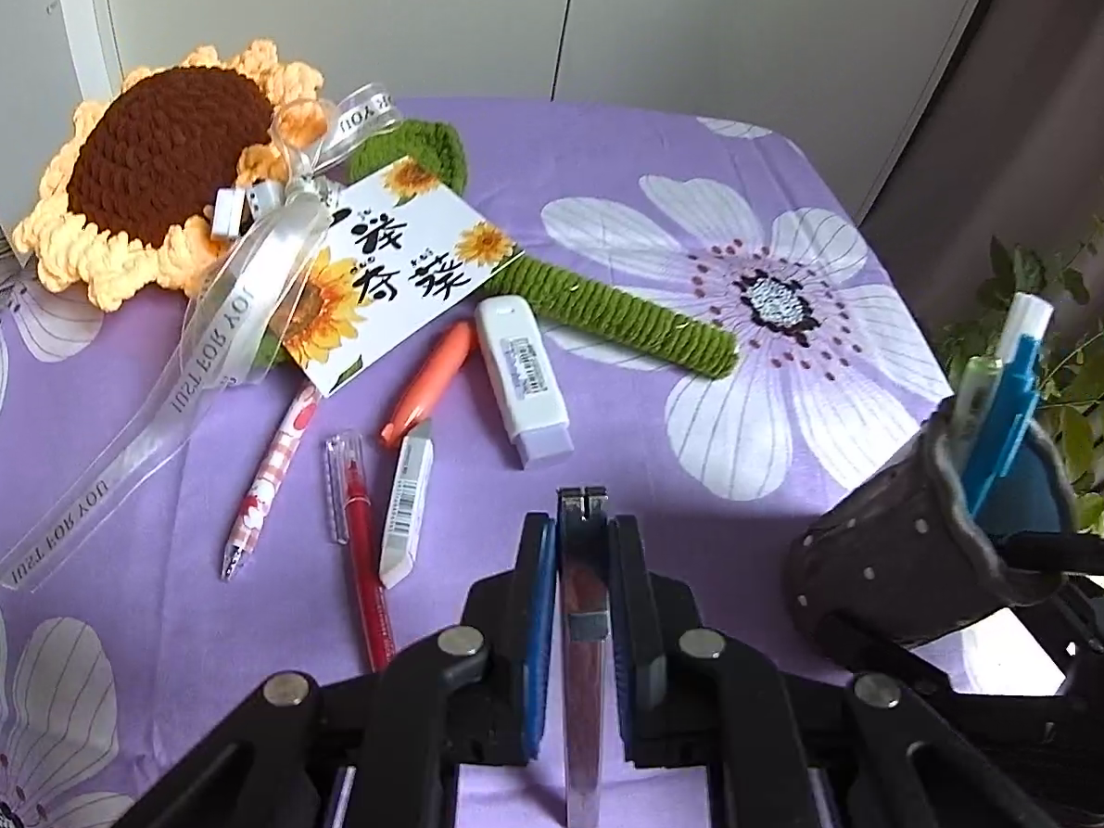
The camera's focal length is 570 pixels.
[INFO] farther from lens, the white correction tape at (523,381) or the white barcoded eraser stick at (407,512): white correction tape
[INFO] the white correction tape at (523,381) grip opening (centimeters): 2.5
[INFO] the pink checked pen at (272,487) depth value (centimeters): 18.6
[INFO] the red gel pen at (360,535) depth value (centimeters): 18.5
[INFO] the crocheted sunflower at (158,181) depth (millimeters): 202
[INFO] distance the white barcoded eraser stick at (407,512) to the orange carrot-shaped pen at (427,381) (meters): 0.058
